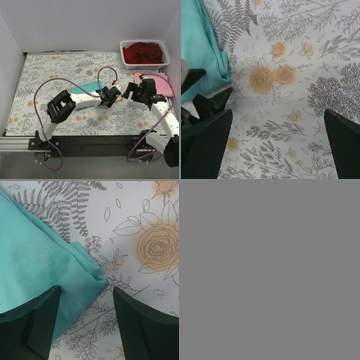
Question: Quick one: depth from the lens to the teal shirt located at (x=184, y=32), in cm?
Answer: 26.8

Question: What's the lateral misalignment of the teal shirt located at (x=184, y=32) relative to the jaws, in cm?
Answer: left: 15.8

